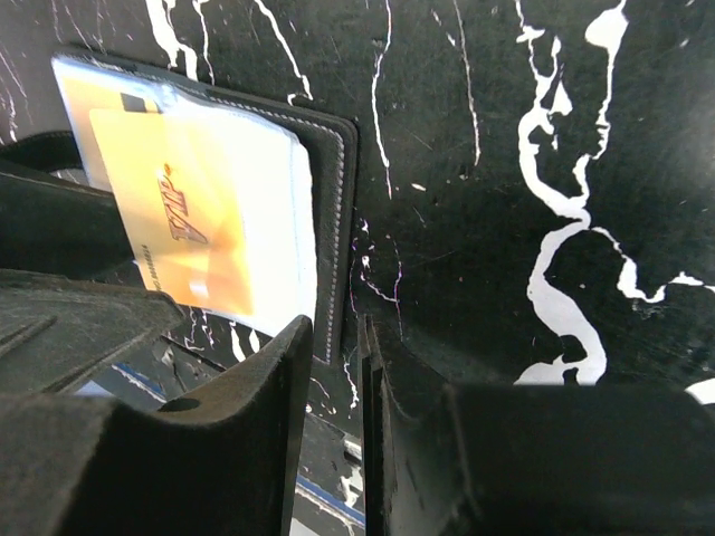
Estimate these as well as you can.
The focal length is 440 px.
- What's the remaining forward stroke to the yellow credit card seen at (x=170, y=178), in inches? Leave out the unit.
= 2.1
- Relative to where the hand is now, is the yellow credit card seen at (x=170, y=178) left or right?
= left
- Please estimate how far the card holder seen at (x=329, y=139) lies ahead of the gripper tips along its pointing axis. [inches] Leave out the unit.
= 1.5
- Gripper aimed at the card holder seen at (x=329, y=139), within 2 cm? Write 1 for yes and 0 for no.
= 0
